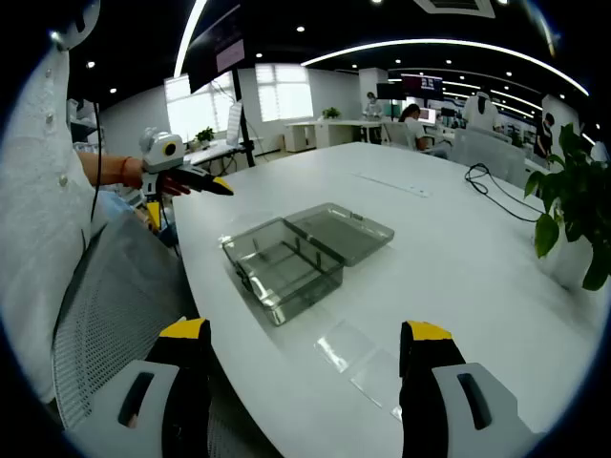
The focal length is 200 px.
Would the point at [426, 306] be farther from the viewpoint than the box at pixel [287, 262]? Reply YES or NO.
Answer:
NO
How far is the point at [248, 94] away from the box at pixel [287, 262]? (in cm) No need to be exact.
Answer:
Straight line: 541 cm.
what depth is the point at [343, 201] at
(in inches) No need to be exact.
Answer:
Around 19 in.
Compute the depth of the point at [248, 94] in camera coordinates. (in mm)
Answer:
4116 mm from the camera.
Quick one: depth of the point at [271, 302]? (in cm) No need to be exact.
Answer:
Depth: 20 cm.
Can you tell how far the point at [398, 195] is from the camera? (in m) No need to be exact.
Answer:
I'd say 0.50 m.
